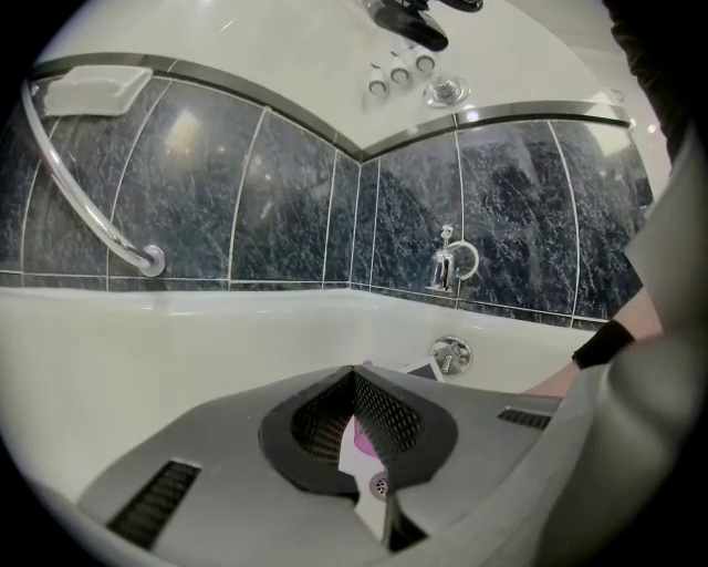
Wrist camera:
| depth to the point at 302,292 | 15.5 inches. |
| point-to-point distance the point at 438,363–the point at 302,292 | 13.1 inches. |
| distance camera to the point at 472,248 | 11.2 inches. |
| true distance the point at 297,292 to the point at 472,248 | 15.4 inches. |
| true distance the point at 389,147 to the point at 240,278 | 20.8 inches. |
| distance from camera to the point at 438,363 | 11.0 inches. |
| viewer distance to the point at 315,251 | 16.6 inches. |
